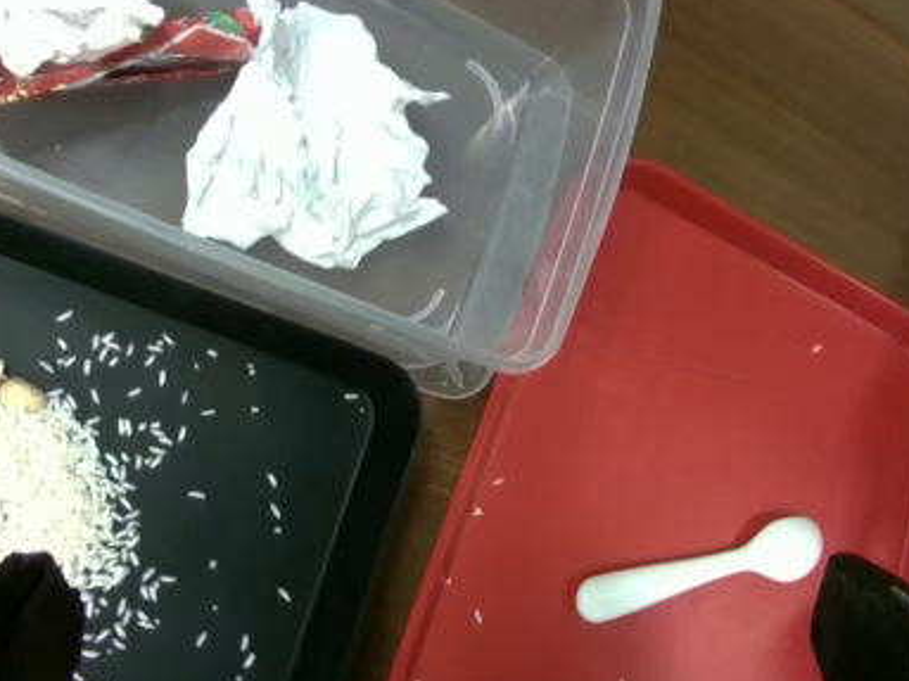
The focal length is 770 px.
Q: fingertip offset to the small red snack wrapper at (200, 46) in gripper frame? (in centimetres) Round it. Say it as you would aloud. left by ten centimetres, up by three centimetres and forward by twenty-seven centimetres
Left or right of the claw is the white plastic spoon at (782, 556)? right
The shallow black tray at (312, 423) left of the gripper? yes
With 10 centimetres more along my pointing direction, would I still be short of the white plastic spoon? yes
